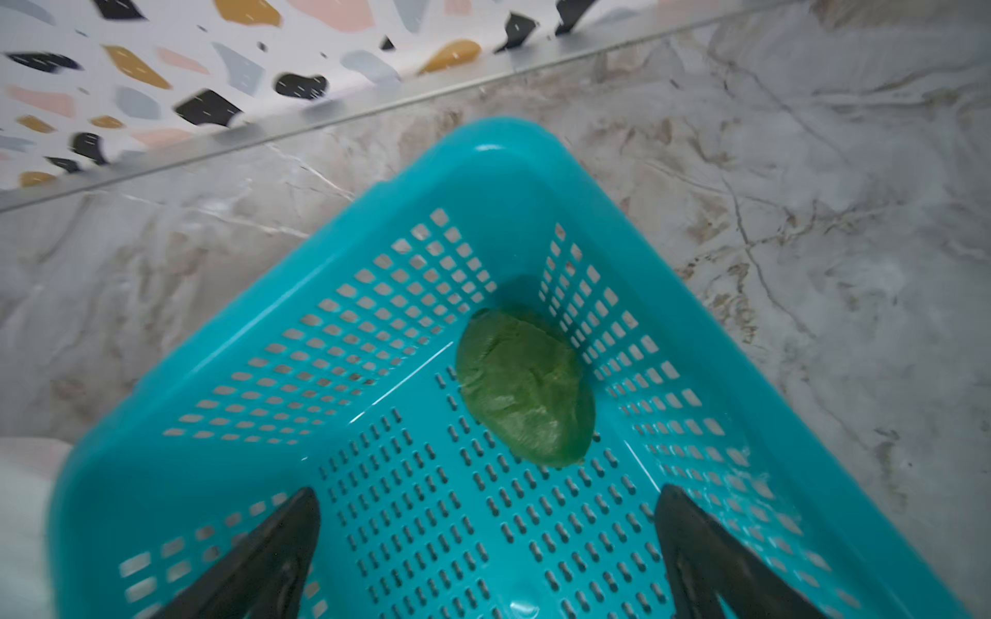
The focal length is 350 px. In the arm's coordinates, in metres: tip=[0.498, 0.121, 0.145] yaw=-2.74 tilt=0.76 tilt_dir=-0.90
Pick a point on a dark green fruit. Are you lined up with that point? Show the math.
Dark green fruit: at (523, 391)
Where the gripper would land if lowered vertically: (522, 462)
Offset right in the picture ≈ 0.003 m
Offset up in the picture ≈ 0.029 m
Picture right, in the arm's axes = (cos(yaw), sin(yaw)) = (cos(-2.74), sin(-2.74)) = (-0.920, -0.391)
Picture up, in the arm's axes = (-sin(yaw), cos(yaw)) = (0.391, -0.920)
Move = offset right * picture right + offset up * picture up = 0.003 * (-0.920, -0.391) + 0.029 * (0.391, -0.920) = (0.009, -0.028) m
Goal = tip + move = (0.498, 0.121) + (0.009, -0.028) = (0.507, 0.093) m
Length of the move = sqrt(0.009^2 + (-0.028)^2) = 0.029 m
Lined up (within 0.02 m)? 0.029 >= 0.02, so no
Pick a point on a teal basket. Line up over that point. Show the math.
Teal basket: at (483, 140)
Where the gripper would land if lowered vertically: (522, 462)
Offset right in the picture ≈ -0.001 m
Offset up in the picture ≈ 0.117 m
Picture right, in the arm's axes = (cos(yaw), sin(yaw)) = (cos(-2.74), sin(-2.74)) = (-0.920, -0.391)
Picture up, in the arm's axes = (-sin(yaw), cos(yaw)) = (0.391, -0.920)
Move = offset right * picture right + offset up * picture up = -0.001 * (-0.920, -0.391) + 0.117 * (0.391, -0.920) = (0.047, -0.107) m
Goal = tip + move = (0.498, 0.121) + (0.047, -0.107) = (0.545, 0.014) m
Length of the move = sqrt(0.047^2 + (-0.107)^2) = 0.117 m
Lined up to begin with (within 0.02 m)? 0.117 >= 0.02, so no
